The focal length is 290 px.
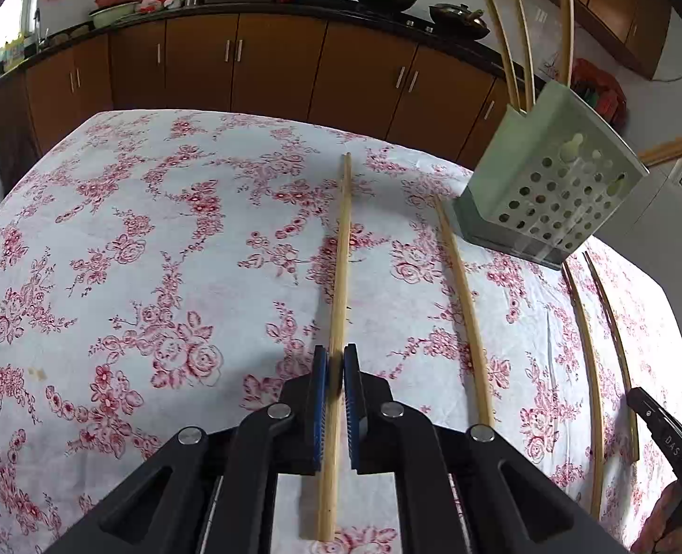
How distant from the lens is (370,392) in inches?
3.55

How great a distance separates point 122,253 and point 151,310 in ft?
0.156

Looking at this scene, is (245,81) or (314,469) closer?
(314,469)

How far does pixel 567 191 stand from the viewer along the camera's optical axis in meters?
0.160

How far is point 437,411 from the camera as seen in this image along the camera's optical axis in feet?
0.408

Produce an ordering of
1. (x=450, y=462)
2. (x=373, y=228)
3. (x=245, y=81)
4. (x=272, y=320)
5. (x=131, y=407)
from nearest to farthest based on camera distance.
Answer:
(x=450, y=462) → (x=131, y=407) → (x=272, y=320) → (x=373, y=228) → (x=245, y=81)

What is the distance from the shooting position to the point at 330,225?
183 mm

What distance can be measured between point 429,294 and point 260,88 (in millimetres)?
1296

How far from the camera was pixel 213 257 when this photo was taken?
5.83 inches

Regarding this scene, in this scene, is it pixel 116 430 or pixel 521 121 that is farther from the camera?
pixel 521 121

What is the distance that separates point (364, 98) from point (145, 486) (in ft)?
4.405

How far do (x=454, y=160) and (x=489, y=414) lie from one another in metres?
1.428

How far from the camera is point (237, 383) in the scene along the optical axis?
0.113 m

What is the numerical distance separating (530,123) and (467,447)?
185 millimetres

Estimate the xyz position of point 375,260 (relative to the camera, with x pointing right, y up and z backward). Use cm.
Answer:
(2.1, 1.0, -17.4)

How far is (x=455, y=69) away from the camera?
925 mm

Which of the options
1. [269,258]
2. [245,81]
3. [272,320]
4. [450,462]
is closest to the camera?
[450,462]

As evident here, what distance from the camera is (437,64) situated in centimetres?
92.1

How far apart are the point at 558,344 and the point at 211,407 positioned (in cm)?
22.8

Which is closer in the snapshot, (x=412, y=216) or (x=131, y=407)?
(x=131, y=407)

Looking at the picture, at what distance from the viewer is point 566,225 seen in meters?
0.186

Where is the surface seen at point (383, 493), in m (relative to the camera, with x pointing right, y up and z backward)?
(0.018, -0.090, -0.096)

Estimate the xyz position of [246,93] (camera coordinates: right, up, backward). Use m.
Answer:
(-0.421, 0.829, -1.073)
